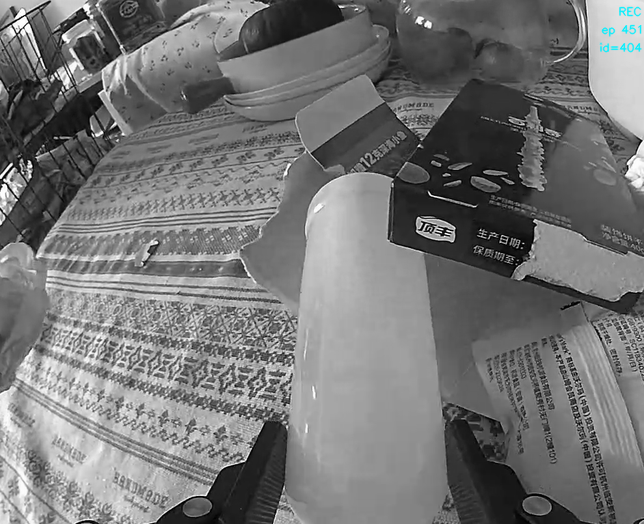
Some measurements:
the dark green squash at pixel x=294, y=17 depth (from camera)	0.314 metres
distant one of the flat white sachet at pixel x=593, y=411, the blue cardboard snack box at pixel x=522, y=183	The blue cardboard snack box
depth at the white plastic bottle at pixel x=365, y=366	0.110 metres
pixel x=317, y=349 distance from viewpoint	0.119 metres
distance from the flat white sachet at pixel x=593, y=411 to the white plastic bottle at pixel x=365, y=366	0.071 metres
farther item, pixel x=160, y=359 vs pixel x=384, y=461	Pixel x=160, y=359
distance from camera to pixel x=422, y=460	0.092 metres
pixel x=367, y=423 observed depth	0.099 metres
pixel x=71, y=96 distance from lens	0.535 metres
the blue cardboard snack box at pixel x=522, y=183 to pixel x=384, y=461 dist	0.100 metres
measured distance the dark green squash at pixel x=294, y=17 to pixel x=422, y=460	0.356 metres
